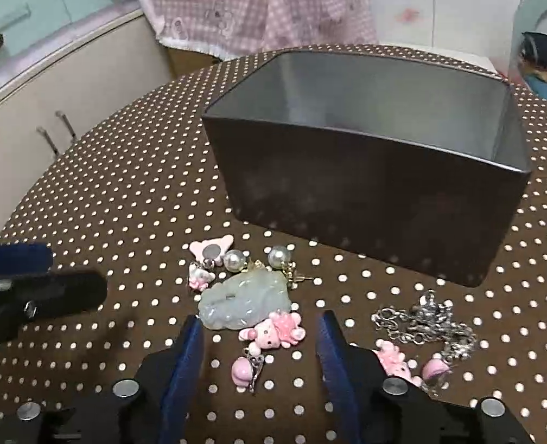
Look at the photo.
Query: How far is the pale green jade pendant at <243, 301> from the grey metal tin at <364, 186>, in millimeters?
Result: It's about 72 mm.
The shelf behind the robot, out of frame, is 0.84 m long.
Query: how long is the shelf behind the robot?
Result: 0.84 m
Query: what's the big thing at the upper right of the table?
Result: dark rectangular open-top container
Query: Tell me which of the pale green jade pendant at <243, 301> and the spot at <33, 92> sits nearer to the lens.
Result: The pale green jade pendant at <243, 301> is nearer the lens.
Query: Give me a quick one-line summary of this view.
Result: Open gripper fingers in front of some beaded trinkets with pink charms and a chain, with a dark open container behind them, all on a brown polka-dot cloth.
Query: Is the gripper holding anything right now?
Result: No, nothing in its grasp
